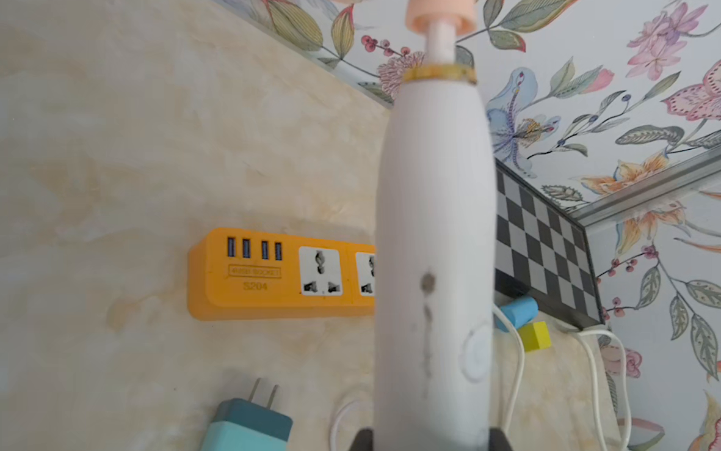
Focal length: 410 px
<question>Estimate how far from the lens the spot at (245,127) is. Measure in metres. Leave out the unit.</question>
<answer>0.348</answer>
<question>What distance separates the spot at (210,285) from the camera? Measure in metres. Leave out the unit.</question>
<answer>0.259</answer>
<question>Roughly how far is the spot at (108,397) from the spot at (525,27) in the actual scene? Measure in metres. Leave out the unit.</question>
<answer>0.448</answer>
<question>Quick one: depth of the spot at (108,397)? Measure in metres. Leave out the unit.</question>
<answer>0.241</answer>
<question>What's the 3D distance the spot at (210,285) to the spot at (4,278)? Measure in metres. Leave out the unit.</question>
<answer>0.089</answer>
